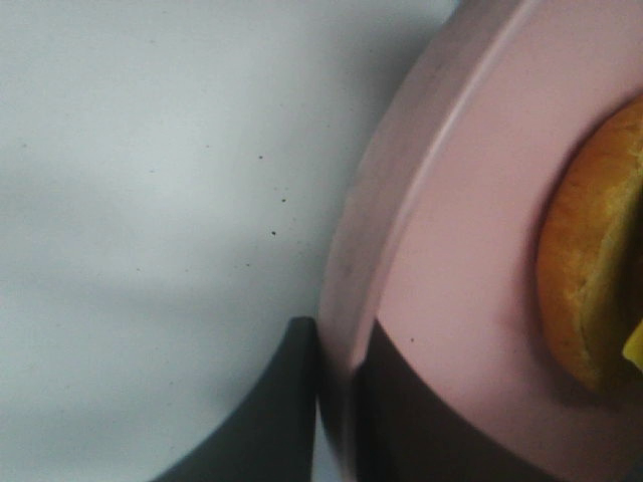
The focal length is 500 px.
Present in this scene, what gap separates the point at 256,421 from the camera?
0.074m

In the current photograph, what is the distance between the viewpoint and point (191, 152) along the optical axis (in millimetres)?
167

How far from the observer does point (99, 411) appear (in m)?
0.179

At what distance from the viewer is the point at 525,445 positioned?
16.2 centimetres

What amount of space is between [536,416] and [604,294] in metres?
0.046

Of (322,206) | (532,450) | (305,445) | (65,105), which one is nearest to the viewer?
(305,445)

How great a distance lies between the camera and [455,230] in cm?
13.3

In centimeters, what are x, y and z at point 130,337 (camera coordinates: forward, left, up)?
(17.7, 6.7, -4.0)

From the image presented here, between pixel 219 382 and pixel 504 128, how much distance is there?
0.149 metres

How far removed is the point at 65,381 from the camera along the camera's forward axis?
0.551ft

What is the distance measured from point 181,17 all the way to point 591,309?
148mm

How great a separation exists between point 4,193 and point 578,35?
0.506 feet

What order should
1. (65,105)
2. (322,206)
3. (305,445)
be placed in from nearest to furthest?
1. (305,445)
2. (65,105)
3. (322,206)

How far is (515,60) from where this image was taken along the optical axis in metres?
0.118

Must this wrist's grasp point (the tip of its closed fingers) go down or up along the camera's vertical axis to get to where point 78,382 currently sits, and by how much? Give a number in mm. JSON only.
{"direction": "down", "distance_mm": 23}

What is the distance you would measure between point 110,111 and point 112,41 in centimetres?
2.0

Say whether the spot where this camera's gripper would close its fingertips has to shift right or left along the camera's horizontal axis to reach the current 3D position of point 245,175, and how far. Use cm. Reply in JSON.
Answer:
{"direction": "left", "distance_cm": 2.8}

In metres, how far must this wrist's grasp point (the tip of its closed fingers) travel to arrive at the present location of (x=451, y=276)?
0.042

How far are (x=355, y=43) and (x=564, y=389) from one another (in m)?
0.142

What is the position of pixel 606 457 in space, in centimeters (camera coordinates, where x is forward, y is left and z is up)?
(17.2, -9.6, -8.0)

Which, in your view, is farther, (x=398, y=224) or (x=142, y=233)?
(x=142, y=233)

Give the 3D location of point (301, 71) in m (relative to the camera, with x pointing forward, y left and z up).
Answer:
(0.182, 0.007, 0.054)

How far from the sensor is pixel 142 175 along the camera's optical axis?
0.525 ft

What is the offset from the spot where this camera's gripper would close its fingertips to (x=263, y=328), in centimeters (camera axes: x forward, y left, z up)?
(9.1, 2.5, -1.4)

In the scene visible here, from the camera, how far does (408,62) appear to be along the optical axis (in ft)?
0.691

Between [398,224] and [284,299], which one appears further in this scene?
[284,299]

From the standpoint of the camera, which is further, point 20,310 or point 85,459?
point 85,459
